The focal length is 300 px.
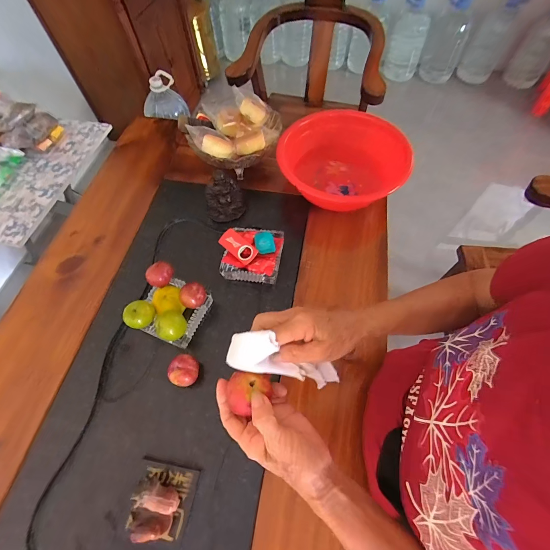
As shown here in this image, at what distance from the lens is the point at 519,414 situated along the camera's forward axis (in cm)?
21.2

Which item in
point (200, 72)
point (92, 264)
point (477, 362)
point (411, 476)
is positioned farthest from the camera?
point (200, 72)

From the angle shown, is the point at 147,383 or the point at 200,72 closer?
the point at 147,383

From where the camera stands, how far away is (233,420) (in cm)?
31.8

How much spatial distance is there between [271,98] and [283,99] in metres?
0.062

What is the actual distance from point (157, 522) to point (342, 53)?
2.606 meters

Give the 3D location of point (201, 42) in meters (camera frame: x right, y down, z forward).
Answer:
(-0.475, -1.497, 1.906)

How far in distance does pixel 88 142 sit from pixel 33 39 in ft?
2.578

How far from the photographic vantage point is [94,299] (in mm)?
630

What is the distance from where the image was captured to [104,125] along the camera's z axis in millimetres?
1133

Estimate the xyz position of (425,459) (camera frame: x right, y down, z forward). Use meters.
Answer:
(0.143, 0.175, 0.281)

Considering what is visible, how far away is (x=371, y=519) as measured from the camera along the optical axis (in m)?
0.285

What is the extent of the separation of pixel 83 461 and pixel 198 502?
0.685ft

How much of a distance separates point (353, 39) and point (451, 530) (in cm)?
225.5

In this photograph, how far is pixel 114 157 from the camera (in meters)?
0.797

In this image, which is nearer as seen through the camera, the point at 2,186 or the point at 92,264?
the point at 92,264

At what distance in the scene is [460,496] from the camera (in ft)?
0.787

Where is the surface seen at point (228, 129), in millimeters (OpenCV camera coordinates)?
(-113, -352, 713)

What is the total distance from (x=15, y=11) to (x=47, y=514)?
74.91 inches

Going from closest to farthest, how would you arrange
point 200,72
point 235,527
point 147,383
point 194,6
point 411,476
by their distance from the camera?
point 411,476 → point 235,527 → point 147,383 → point 194,6 → point 200,72

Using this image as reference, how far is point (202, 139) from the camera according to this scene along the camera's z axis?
0.651 meters

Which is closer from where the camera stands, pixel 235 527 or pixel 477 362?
pixel 477 362

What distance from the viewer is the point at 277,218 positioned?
2.352 ft
